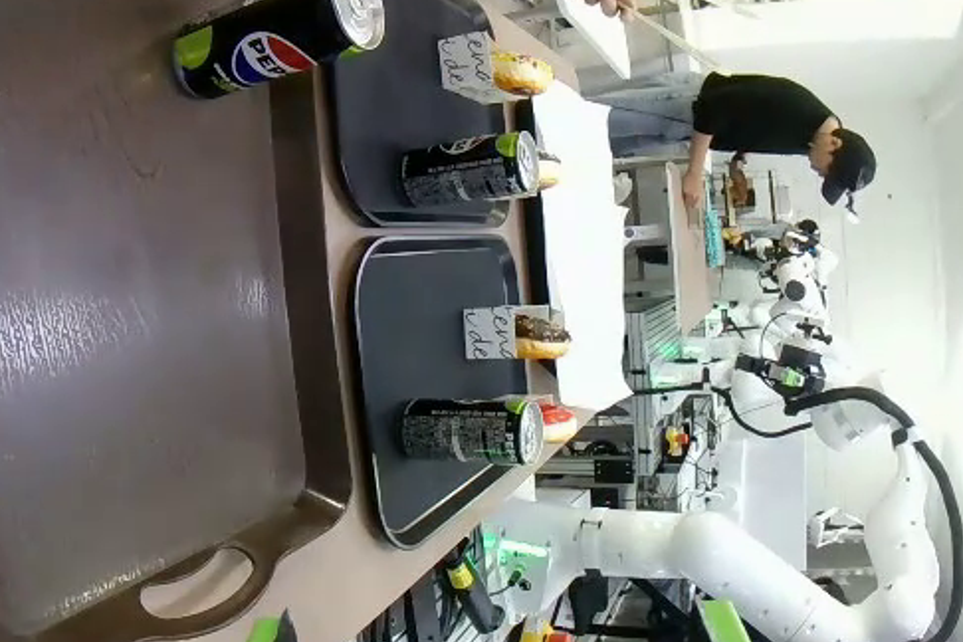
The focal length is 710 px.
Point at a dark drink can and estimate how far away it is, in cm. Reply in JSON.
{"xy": [490, 430], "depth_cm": 59.7}
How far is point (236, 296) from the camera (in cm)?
41.3
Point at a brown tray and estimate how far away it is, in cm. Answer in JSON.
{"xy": [123, 282], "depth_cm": 33.0}
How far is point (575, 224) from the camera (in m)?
0.920
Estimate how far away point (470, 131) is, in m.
0.724
